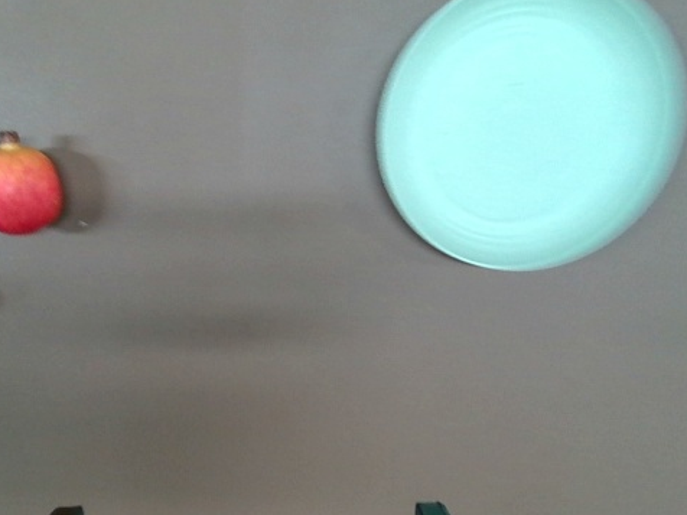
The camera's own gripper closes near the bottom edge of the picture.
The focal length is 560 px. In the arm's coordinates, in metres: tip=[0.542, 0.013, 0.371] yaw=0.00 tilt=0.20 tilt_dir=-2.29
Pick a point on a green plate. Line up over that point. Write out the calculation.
Green plate: at (533, 120)
Going straight down, the gripper lands at: (323, 272)
Gap right in the image ≈ 0.170 m
Gap up in the image ≈ 0.129 m
Image right, in the arm's axes = (cos(yaw), sin(yaw)) = (cos(0.00), sin(0.00)) = (1.000, 0.000)
Image up, in the arm's axes = (-sin(yaw), cos(yaw)) = (0.000, 1.000)
Move = gap right · image right + gap up · image up = 0.170 · (1.000, 0.000) + 0.129 · (0.000, 1.000) = (0.170, 0.129) m
New position = tip + move = (0.542, 0.013) + (0.170, 0.129) = (0.712, 0.142) m
Distance to move = √(0.170² + 0.129²) = 0.213 m
Lined up before moving (within 0.02 m)? 0.213 ≥ 0.02, so no
